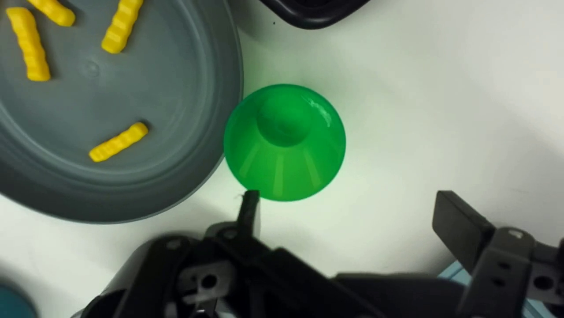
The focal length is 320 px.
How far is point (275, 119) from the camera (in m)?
0.237
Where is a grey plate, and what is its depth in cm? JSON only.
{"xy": [176, 101], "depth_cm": 27.0}
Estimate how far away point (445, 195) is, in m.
0.148
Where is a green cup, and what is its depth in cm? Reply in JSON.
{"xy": [285, 177], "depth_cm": 23.1}
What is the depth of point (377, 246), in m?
0.320
